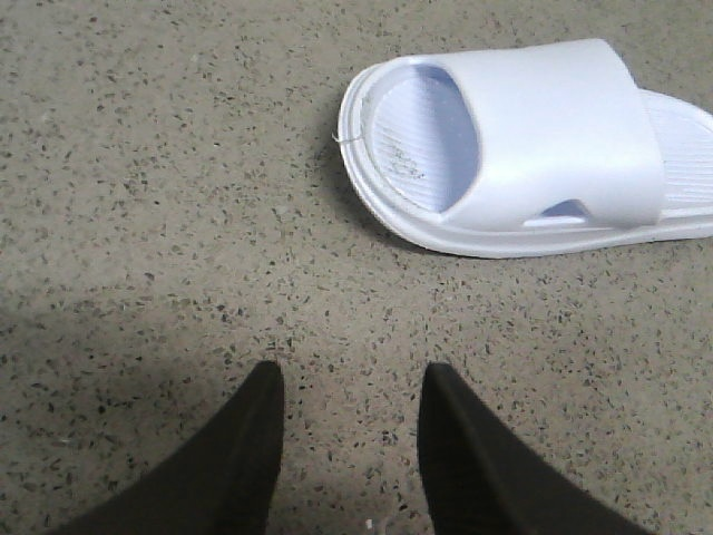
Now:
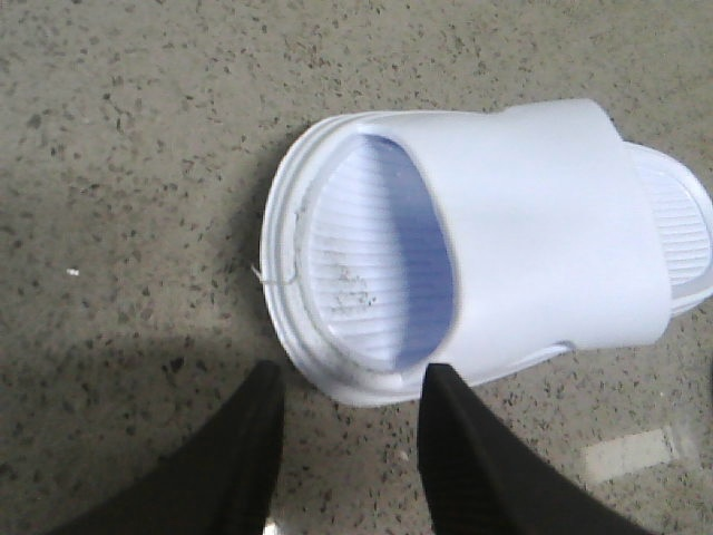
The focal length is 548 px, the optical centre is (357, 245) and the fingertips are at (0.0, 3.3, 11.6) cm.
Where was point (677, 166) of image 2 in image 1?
[702, 113]
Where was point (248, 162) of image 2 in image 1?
[331, 93]
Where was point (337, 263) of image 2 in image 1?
[393, 145]
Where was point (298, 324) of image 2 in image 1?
[362, 164]
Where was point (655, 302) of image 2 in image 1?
[649, 178]
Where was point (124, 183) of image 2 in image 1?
[248, 98]
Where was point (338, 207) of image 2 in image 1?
[394, 112]
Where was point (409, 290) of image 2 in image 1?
[449, 171]
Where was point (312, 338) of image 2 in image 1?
[372, 173]
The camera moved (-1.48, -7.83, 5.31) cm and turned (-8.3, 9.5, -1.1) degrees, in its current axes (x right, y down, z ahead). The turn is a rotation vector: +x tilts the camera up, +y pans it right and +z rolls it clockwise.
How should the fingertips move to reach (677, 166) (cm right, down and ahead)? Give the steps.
Same point in image 1: (702, 113)
Lens distortion: small
Without the rotation = (702, 113) rotated by (8.3, -9.5, 1.1) degrees = (601, 46)
Parallax in y = 46 - 166 = -120 px
Pixels from centre = 46 - 245 = -199 px
Depth = (focal length * move down - pixels from centre * move ahead) / parallax = (548 * (-7.83) - (-199) * 5.31) / (-120) = (-4290.84 - (-1056.69)) / (-120) = -3234.15 / (-120) = 27.0 cm
Right of the camera: about 15.6 cm
Down from the camera: about -3.8 cm
Offset = (right, down, depth) - fingertips = (15.6, -3.8, 27.0) - (0.0, 3.3, 11.6) = (15.6, -7.1, 15.4) cm
Is that point where the fingertips would close? no
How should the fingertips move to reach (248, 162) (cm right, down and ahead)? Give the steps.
Same point in image 1: (331, 93)
Lens distortion: small
Without the rotation = (331, 93) rotated by (8.3, -9.5, 1.1) degrees = (238, -3)
Parallax in y = -3 - 162 = -165 px
Pixels from centre = -3 - 245 = -248 px
Depth = (focal length * move down - pixels from centre * move ahead) / parallax = (548 * (-7.83) - (-248) * 5.31) / (-165) = (-4290.84 - (-1316.88)) / (-165) = -2973.96 / (-165) = 18.0 cm
Right of the camera = (x - centre x) * depth / focal length = (248 - 357) * 18.0 / 548 = -3.6 cm
Down from the camera = (y - centre y) * depth / focal length = (162 - 245) * 18.0 / 548 = -2.7 cm
Offset = (right, down, depth) - fingertips = (-3.6, -2.7, 18.0) - (0.0, 3.3, 11.6) = (-3.6, -6.0, 6.4) cm
Is that point where the fingertips would close? no
